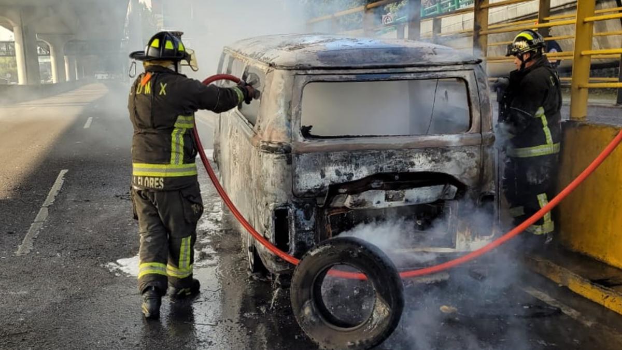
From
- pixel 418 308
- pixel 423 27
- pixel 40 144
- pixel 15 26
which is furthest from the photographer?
pixel 15 26

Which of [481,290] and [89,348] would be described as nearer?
[89,348]

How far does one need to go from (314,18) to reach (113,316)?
9.50 meters

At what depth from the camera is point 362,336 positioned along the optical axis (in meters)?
3.38

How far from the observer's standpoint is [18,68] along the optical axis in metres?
39.4

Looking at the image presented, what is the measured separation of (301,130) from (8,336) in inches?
90.5

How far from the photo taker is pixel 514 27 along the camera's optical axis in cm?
668

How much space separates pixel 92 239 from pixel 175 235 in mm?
2054

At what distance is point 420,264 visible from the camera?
400 centimetres

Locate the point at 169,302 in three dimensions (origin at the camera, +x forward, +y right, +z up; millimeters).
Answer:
(4305, -1043, -938)

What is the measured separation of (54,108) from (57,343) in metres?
21.4

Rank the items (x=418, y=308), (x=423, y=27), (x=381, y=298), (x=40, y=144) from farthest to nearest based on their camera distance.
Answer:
(x=423, y=27) → (x=40, y=144) → (x=418, y=308) → (x=381, y=298)

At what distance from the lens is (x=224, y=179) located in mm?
5668

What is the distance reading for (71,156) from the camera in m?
10.7

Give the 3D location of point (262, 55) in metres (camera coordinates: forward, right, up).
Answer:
(4.29, -0.36, 0.88)

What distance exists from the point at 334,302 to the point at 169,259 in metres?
1.26

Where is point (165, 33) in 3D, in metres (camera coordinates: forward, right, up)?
(4.07, -1.02, 0.98)

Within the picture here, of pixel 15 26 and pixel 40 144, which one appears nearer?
pixel 40 144

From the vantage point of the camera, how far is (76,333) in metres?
3.79

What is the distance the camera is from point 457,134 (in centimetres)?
388

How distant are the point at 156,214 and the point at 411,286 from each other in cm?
195

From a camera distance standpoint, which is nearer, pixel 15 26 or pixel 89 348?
pixel 89 348

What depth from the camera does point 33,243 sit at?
5648mm
